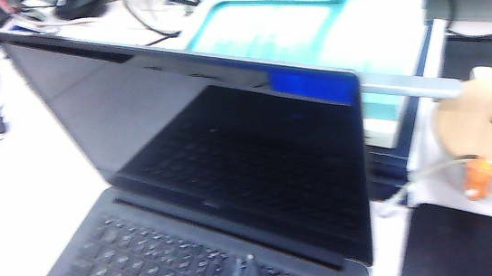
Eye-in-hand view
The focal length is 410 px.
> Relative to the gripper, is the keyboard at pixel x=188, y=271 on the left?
Yes
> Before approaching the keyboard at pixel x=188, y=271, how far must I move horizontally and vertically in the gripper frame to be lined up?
Left: 8.7 cm, down: 26.5 cm
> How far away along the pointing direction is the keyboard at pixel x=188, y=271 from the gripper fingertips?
About 18.9 cm
